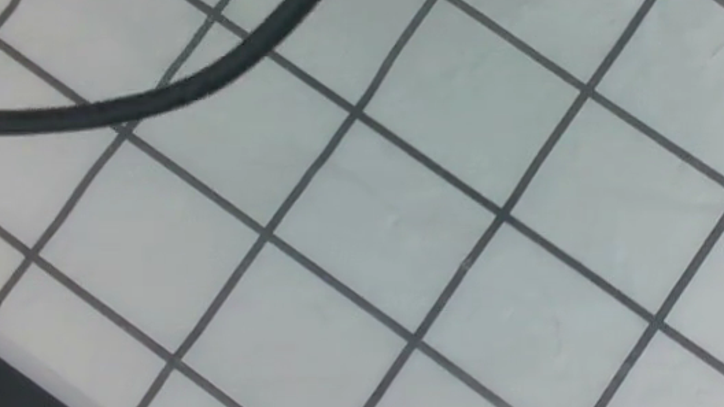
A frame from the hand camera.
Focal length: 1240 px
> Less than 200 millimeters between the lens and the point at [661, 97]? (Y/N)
N
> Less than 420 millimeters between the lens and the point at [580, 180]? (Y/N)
Y
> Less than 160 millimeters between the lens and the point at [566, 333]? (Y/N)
N
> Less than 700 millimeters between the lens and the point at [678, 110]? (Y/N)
Y
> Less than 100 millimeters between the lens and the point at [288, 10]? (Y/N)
N
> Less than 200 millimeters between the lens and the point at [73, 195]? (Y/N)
N
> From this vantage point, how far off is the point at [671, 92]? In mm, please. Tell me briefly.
319 millimeters, roughly.
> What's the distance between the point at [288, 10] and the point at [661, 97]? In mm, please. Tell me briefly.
Somewhere around 103 millimeters.
